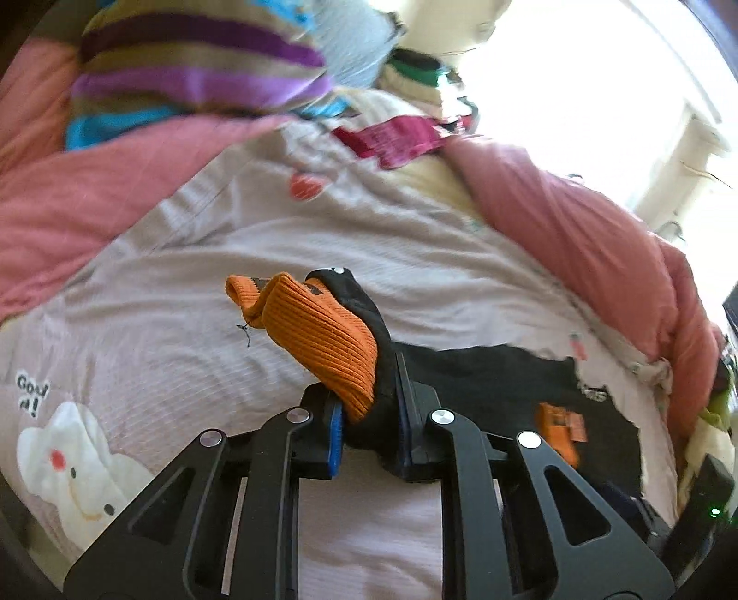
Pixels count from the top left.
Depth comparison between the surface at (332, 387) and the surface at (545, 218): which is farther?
the surface at (545, 218)
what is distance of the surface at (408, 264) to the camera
372 millimetres
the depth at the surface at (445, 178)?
728 millimetres
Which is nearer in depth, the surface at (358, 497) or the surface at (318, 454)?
the surface at (318, 454)
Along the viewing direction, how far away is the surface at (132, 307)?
175 millimetres
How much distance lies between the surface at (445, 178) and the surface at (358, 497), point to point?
765 millimetres
